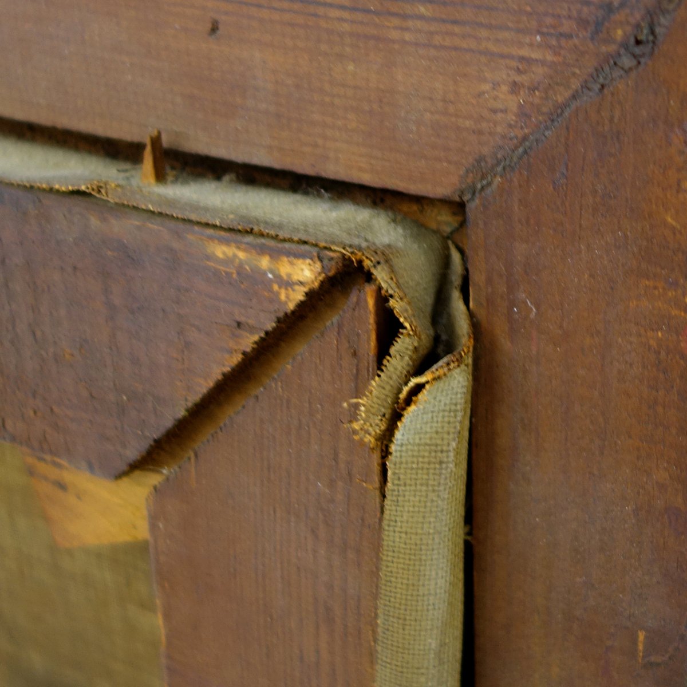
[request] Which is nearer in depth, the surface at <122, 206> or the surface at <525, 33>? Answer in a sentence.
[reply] The closer one is the surface at <525, 33>.
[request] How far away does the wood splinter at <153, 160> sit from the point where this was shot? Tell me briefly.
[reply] Maybe 11 in.
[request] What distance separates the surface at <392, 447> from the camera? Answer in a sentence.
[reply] I'd estimate 10 in.
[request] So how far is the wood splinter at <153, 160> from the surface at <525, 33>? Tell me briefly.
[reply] About 4 in.
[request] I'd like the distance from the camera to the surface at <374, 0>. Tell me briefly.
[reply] Approximately 10 in.
